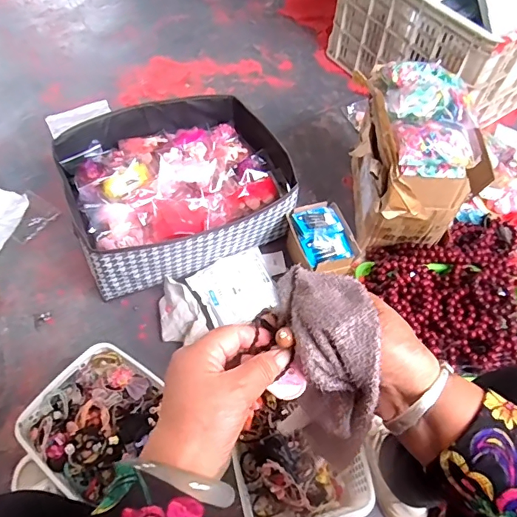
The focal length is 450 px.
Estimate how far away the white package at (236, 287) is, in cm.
90.5
